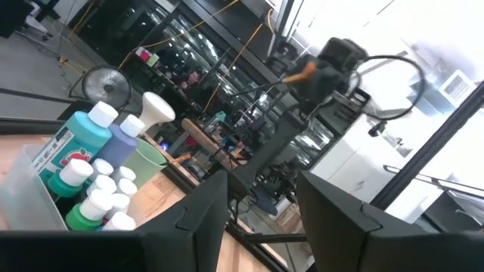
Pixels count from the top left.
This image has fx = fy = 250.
Relative to the gripper, the bottles at (94, 186) is on the left.
As shown by the wrist cam, the gripper reaches the bottles at (94, 186) in aim by moving down.
